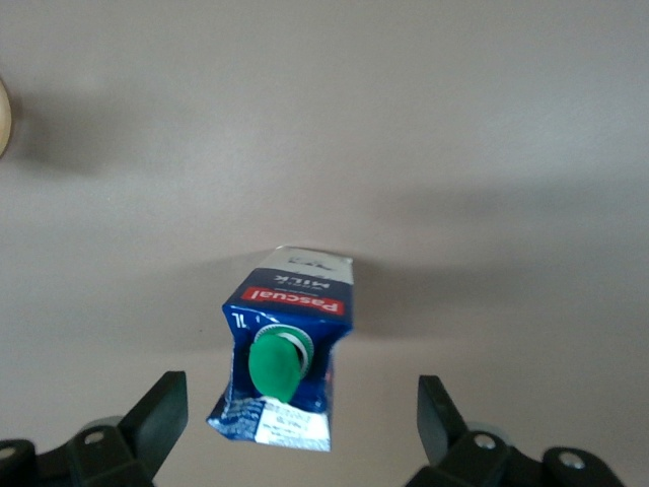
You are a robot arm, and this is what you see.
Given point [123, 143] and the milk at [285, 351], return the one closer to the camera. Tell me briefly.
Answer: The milk at [285, 351] is the nearer one.
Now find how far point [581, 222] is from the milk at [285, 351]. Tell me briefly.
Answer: About 33.5 cm apart.
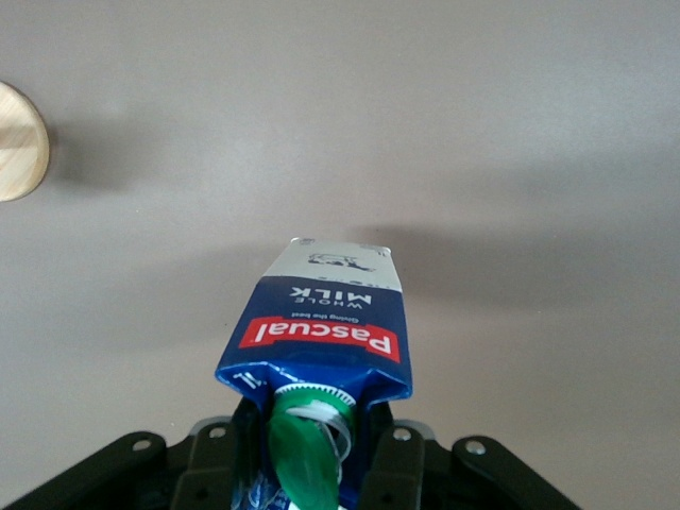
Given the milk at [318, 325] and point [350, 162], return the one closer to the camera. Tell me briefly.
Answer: The milk at [318, 325] is the nearer one.
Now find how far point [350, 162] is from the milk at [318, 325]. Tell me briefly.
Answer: About 31.1 cm apart.
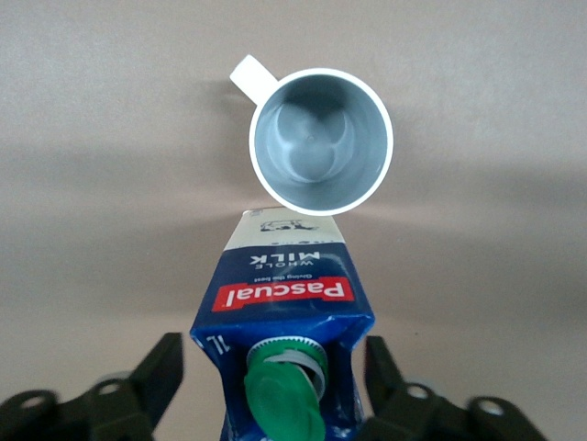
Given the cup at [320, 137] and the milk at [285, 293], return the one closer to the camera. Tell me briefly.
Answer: The milk is the nearer one.
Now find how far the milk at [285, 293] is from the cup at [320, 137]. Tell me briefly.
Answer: About 17.2 cm apart.
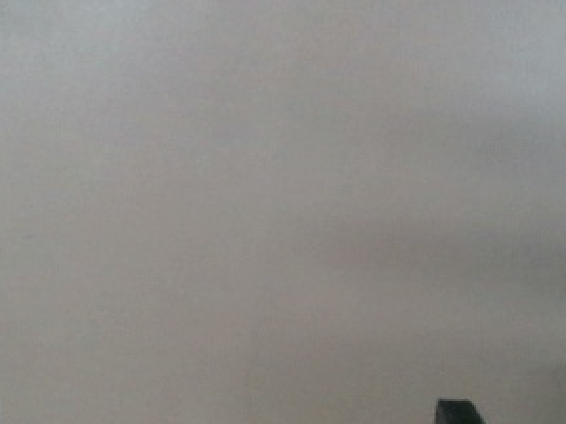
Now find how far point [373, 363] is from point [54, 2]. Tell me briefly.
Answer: About 38.5 cm apart.
